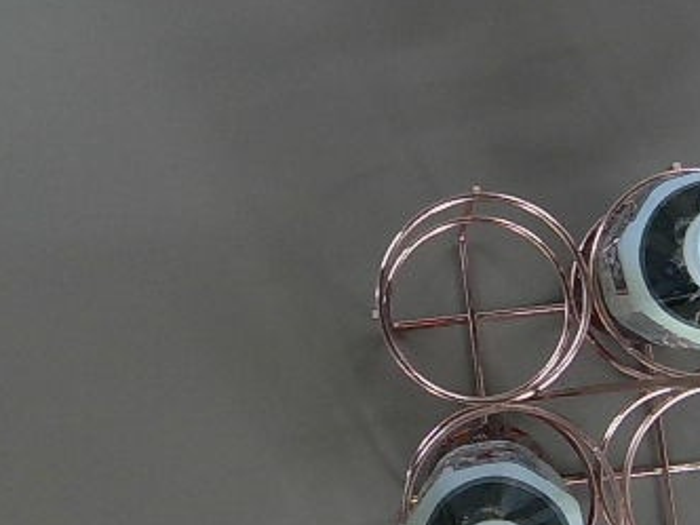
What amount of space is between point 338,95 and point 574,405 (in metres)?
0.192

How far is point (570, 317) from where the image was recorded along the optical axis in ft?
1.518

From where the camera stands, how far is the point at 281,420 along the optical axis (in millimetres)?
475

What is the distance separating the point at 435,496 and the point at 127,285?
0.214 m

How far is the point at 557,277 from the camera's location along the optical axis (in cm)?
47.3

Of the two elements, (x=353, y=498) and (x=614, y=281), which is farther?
(x=353, y=498)

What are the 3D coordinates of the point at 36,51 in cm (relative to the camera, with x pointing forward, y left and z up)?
(50.8, 15.7, 10.6)

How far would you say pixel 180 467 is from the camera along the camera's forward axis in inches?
18.72

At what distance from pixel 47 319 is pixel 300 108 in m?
0.161

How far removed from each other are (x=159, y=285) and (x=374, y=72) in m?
0.150

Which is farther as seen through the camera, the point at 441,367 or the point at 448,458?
the point at 441,367

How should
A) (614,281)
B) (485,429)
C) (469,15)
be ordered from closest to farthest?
(614,281) → (485,429) → (469,15)

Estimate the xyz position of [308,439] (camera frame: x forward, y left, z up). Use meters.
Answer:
(0.473, 0.019, -0.085)

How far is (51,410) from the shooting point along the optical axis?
0.483 m

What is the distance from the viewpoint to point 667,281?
0.355 meters

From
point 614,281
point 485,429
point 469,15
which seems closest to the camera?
point 614,281

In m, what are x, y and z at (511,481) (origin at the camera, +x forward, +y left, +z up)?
(0.340, -0.056, -0.077)

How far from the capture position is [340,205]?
0.487 metres

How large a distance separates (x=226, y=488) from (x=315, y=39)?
0.741 ft

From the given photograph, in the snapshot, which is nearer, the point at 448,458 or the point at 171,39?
the point at 448,458

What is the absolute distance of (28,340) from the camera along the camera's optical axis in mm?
488

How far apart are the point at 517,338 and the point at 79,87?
0.252 metres

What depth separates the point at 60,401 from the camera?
0.483m
